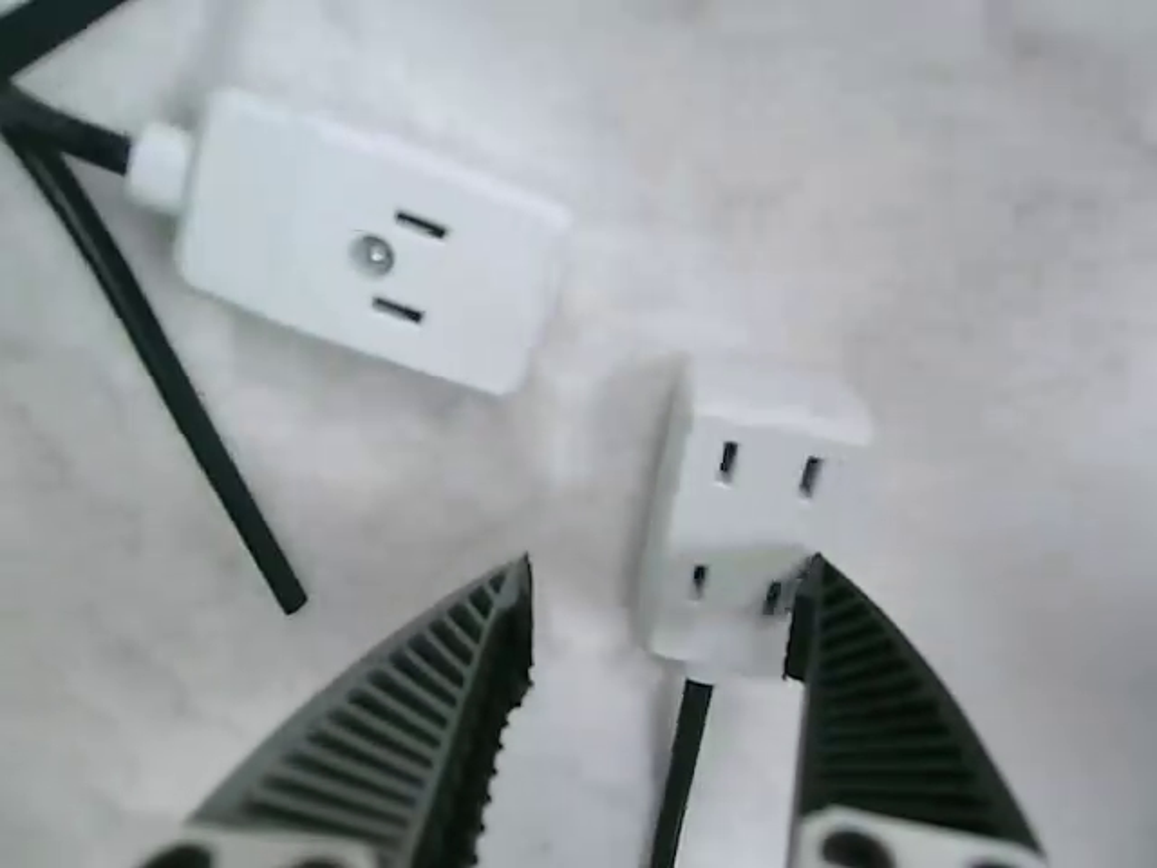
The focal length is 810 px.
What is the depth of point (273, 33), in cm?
11.7
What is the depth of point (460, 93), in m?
0.12
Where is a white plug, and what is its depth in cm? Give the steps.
Position in the image: (756, 447)
Opposite edges: (651, 506), (819, 542)
Size in the image = √((819 − 651)² + (542 − 506)²) = 172 px
Real size ≈ 2.7 cm
Depth = focal length × real size ÷ size in the image = 810 × 2.7 ÷ 172 = 12.7 cm
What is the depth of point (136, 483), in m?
0.15
